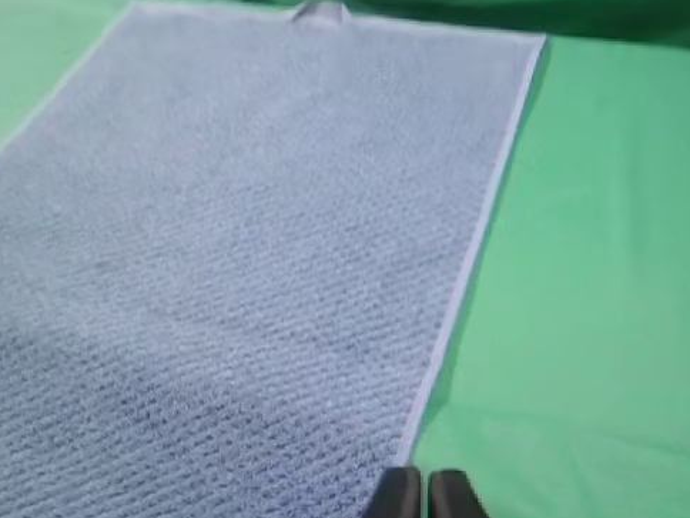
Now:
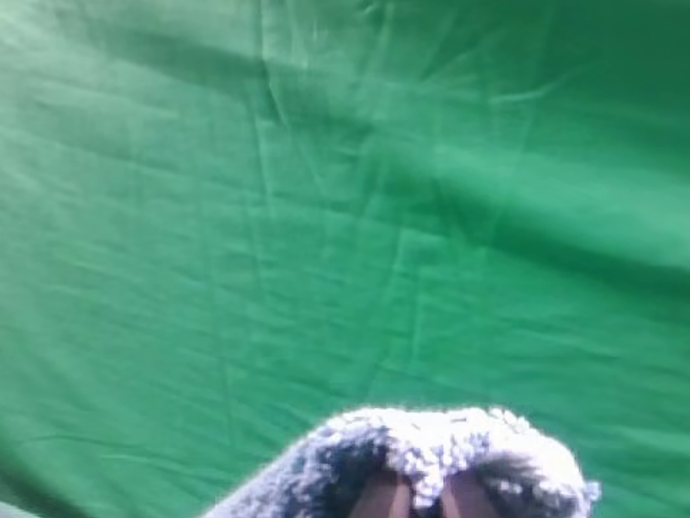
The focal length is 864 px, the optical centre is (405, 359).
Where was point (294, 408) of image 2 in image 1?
out of view
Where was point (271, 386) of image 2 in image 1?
out of view
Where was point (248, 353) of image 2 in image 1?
out of view
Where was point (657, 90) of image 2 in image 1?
out of view
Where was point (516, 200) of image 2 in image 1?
out of view
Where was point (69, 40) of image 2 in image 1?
out of view
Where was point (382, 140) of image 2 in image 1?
out of view
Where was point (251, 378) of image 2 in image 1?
out of view
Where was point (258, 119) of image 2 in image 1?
out of view
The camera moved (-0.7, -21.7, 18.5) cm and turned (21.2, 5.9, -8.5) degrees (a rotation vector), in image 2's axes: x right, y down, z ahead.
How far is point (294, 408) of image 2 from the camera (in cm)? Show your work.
Same point in image 1: out of view, so can't triangulate
Depth ≈ 44.3 cm
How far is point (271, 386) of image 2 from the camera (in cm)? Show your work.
Same point in image 1: out of view, so can't triangulate
Depth ≈ 44.2 cm
